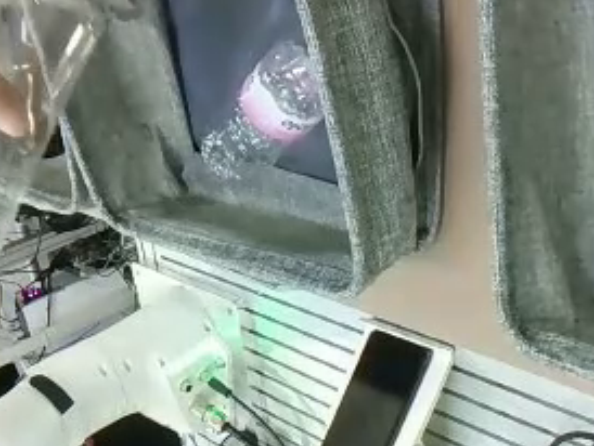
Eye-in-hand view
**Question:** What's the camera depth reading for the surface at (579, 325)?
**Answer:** 379 mm

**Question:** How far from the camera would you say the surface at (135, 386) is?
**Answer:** 949 mm

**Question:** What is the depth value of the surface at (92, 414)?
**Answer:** 916 mm

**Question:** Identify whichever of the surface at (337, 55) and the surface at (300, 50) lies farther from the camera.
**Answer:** The surface at (300, 50)

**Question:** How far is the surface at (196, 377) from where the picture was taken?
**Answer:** 979 mm

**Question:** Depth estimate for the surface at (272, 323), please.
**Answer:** 918 mm

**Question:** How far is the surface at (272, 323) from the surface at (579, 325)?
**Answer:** 571 mm

